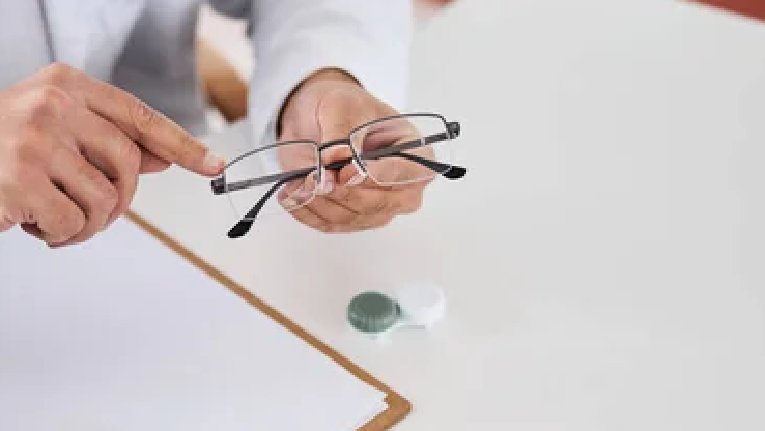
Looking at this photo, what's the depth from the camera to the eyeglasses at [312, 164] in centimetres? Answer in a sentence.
The eyeglasses at [312, 164] have a depth from the camera of 99.0cm.

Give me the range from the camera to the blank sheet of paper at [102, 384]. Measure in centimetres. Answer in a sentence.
The blank sheet of paper at [102, 384] is at a depth of 94.6cm.

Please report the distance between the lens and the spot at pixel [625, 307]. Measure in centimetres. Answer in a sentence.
From the lens, the spot at pixel [625, 307] is about 100.0cm away.

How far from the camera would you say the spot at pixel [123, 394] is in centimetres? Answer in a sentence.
The depth of the spot at pixel [123, 394] is 94.0cm.

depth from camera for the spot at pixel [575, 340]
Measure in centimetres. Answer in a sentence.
Seen from the camera, the spot at pixel [575, 340] lies at a depth of 98.0cm.

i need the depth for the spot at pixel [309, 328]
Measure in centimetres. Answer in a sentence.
Seen from the camera, the spot at pixel [309, 328] lies at a depth of 98.8cm.

